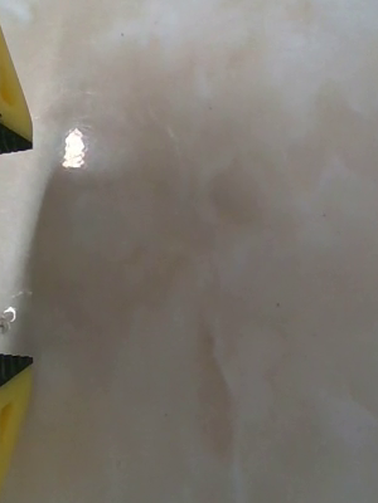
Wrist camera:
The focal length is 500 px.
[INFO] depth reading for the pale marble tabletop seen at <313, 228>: 0.088 meters.
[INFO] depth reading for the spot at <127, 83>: 0.105 meters.
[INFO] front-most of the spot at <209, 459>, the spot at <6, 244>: The spot at <209, 459>.
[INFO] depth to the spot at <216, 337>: 0.087 meters.
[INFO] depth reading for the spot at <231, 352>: 0.086 meters.
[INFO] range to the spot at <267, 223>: 0.090 meters.
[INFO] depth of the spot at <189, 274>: 0.091 meters.
